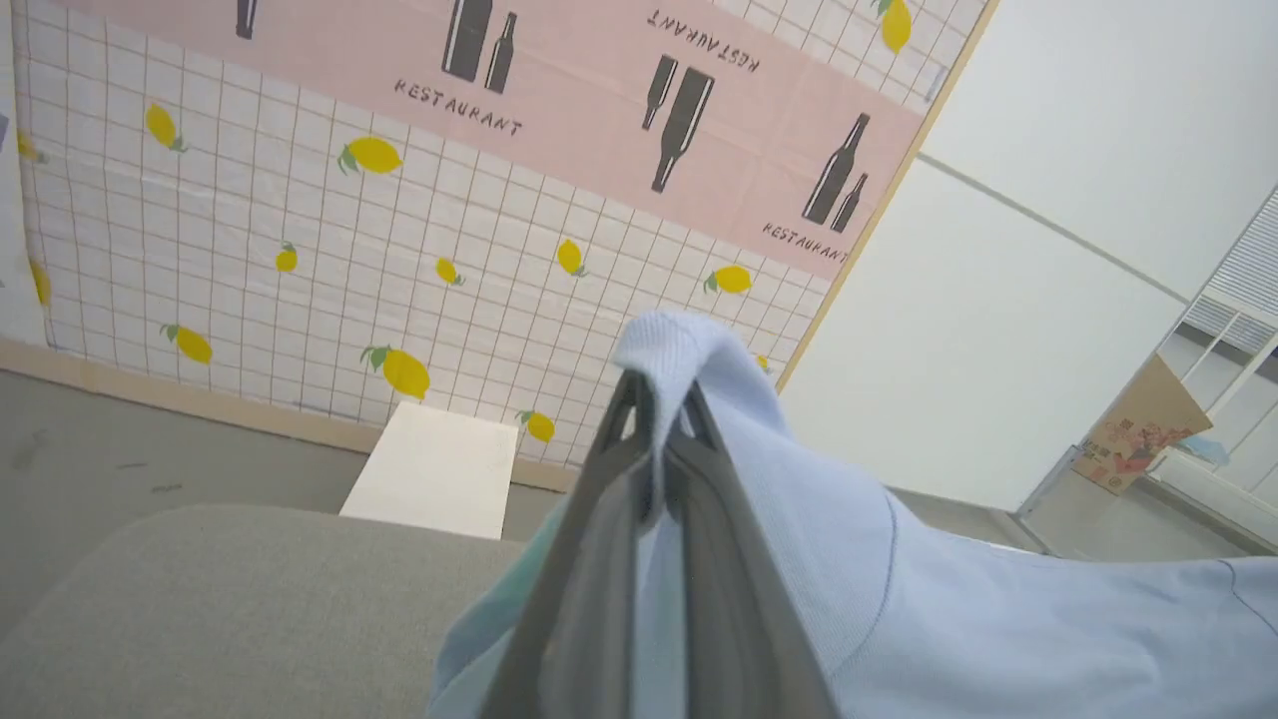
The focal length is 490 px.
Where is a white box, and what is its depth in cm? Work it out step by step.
Position in the image: (433, 468)
Edges: (369, 457), (509, 482)
Apparent size = sqrt((509 - 369)**2 + (482 - 457)**2) = 142 px
Physical size ~ 20.6 cm
Depth = focal length * physical size / apparent size = 490 * 20.6 / 142 = 71.1 cm
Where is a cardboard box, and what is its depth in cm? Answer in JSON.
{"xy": [1138, 430], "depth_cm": 207.9}
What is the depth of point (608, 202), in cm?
72.8
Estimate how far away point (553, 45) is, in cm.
62.6
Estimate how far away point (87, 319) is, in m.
0.711
